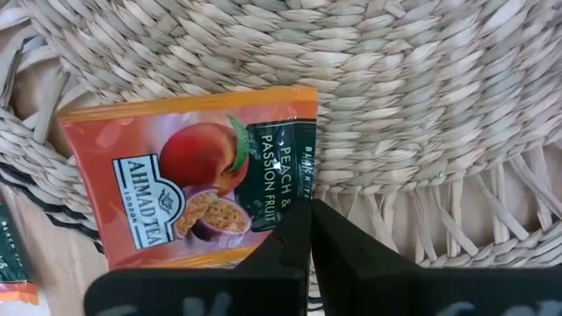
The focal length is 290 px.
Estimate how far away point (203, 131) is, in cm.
8.9
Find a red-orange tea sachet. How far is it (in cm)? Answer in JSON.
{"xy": [176, 190], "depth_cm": 9.2}
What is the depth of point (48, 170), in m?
0.114
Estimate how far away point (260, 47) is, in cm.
9.6
